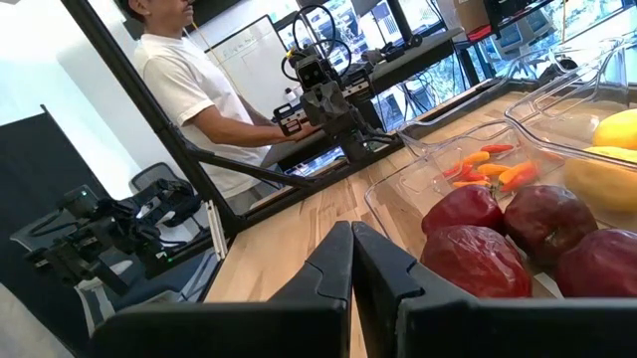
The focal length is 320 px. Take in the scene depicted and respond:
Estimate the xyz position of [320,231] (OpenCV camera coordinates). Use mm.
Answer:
(-8, 92, 582)

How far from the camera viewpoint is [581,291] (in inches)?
7.74

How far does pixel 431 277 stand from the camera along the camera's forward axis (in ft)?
0.222

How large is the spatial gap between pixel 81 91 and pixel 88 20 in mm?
2907

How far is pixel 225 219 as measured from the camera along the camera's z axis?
0.783 metres

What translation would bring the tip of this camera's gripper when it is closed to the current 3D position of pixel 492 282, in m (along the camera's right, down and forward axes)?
(0.098, 0.049, 0.101)

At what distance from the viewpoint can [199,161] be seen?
0.750 metres

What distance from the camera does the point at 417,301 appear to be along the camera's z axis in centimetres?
5.8

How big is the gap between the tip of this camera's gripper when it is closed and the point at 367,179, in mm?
588

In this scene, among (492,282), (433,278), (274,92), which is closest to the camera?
(433,278)

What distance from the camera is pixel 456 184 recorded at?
48.7cm

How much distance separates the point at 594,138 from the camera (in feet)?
1.127

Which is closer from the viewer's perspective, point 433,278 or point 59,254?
point 433,278

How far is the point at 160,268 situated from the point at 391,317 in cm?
84.8

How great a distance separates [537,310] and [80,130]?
3378 mm

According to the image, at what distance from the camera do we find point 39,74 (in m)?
2.571

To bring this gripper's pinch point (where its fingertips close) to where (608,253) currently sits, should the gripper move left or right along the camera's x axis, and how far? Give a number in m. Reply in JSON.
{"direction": "right", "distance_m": 0.160}

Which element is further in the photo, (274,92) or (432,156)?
(274,92)

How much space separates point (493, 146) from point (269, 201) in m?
0.535

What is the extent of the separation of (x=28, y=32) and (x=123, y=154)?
1199 millimetres

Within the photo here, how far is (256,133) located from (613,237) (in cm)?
87.2

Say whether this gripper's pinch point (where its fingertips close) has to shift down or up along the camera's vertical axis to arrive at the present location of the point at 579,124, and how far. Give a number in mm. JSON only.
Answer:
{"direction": "up", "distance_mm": 97}

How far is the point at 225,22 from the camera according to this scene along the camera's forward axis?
304.7 cm

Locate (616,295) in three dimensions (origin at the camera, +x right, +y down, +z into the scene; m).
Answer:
(0.162, 0.065, 0.179)

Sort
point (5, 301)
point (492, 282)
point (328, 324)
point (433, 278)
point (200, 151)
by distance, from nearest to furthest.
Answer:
1. point (328, 324)
2. point (433, 278)
3. point (492, 282)
4. point (200, 151)
5. point (5, 301)

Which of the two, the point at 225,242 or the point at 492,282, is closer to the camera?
the point at 492,282

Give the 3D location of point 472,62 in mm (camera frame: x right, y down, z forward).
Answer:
(1288, -1033, 2822)
